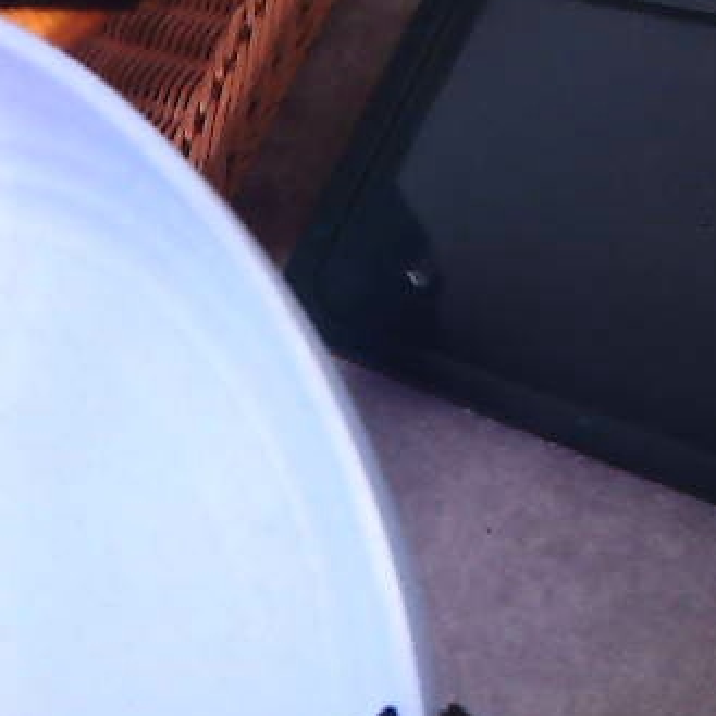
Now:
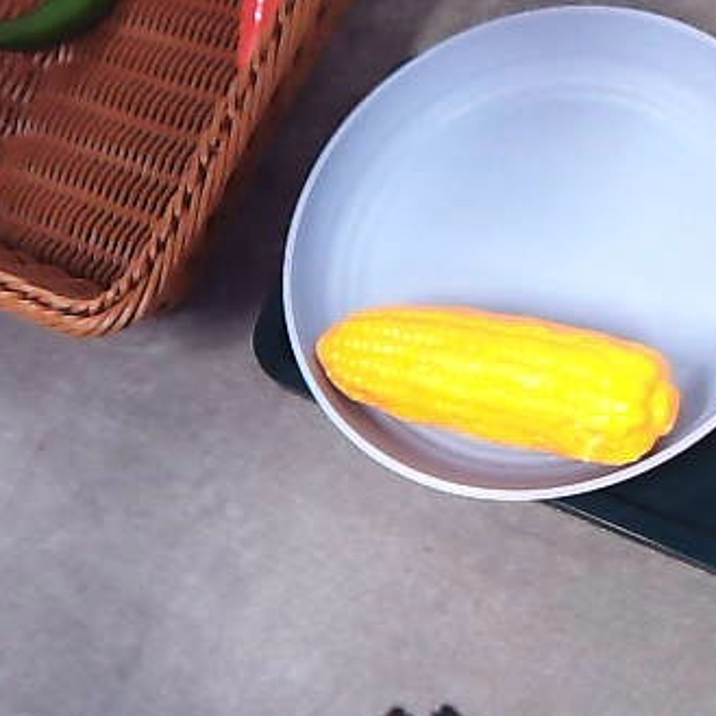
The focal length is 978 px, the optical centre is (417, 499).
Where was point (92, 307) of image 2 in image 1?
hidden
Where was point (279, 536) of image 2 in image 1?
hidden
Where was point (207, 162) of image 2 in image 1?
[221, 78]
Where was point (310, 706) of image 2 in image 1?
out of view
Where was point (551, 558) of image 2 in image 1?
[639, 537]
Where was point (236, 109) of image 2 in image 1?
[253, 17]
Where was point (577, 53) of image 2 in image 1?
out of view
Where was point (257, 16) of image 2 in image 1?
out of view
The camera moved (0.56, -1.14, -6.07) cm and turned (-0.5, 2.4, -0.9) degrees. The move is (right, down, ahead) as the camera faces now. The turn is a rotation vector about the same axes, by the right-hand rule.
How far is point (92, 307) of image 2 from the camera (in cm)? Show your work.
Match in image 1: hidden, so can't triangulate
Depth by eye ≈ 37.4 cm
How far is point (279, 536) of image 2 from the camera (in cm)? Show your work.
Match in image 1: hidden, so can't triangulate
Depth by eye ≈ 39.6 cm
